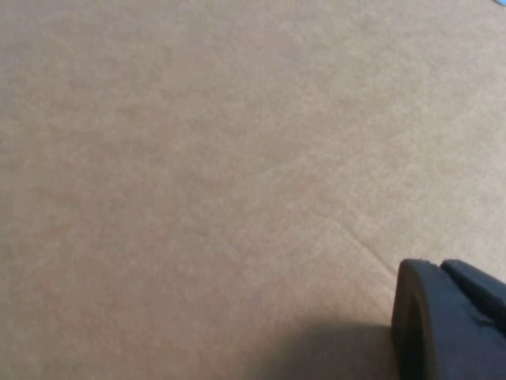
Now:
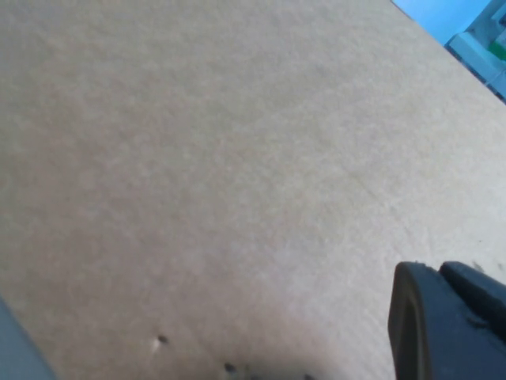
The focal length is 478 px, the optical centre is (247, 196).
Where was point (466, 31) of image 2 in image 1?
out of view
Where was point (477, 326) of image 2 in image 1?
on the gripper
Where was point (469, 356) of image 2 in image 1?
on the gripper
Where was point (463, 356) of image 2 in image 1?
on the gripper
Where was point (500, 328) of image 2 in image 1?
on the gripper
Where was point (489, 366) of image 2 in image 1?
on the gripper
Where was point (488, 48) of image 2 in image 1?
out of view
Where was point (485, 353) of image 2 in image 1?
on the gripper
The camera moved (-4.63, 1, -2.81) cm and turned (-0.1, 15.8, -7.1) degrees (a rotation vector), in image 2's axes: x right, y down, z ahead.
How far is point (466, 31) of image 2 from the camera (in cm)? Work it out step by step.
Same point in image 1: out of view, so can't triangulate
Depth ≈ 123.7 cm
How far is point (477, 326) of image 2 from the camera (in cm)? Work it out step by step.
Same point in image 1: it moves with the camera, so can't triangulate
Depth ≈ 8.3 cm
